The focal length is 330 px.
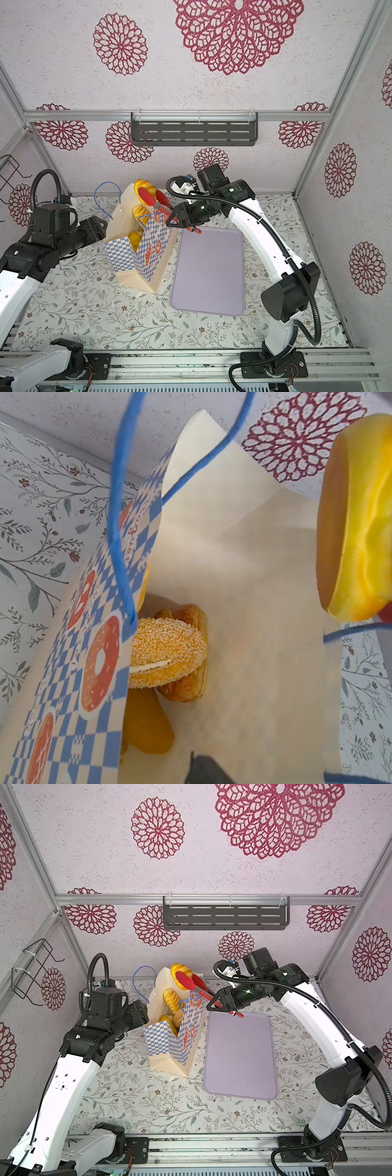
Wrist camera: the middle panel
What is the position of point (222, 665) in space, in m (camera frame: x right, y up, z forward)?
(0.020, -0.068, 0.332)

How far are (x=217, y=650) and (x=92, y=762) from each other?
229 mm

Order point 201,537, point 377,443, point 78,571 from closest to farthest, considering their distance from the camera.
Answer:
point 377,443 < point 201,537 < point 78,571

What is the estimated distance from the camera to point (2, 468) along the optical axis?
416mm

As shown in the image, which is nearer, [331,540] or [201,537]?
[331,540]

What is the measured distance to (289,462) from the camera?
25.76 inches

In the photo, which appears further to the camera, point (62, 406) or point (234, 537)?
point (62, 406)

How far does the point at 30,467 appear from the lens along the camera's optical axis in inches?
17.63

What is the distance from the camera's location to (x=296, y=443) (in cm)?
62.1

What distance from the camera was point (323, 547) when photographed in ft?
0.649

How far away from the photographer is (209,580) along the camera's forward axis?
0.360 meters

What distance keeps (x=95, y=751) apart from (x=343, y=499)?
0.152m

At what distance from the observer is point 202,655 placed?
336mm

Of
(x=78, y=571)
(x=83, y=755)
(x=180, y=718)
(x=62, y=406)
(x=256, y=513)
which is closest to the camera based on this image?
(x=83, y=755)

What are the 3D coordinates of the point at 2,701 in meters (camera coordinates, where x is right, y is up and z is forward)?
(-0.209, -0.119, 0.319)

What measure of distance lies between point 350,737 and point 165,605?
475mm

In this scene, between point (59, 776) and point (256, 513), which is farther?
point (256, 513)

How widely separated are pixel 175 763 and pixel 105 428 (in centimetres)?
47.5

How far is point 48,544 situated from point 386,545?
14.76 inches

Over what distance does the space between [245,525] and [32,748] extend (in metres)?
0.231

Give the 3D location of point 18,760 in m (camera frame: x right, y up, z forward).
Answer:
(-0.125, -0.118, 0.212)

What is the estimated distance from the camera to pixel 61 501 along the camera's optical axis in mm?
465

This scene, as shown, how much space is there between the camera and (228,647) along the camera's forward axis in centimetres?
33.8
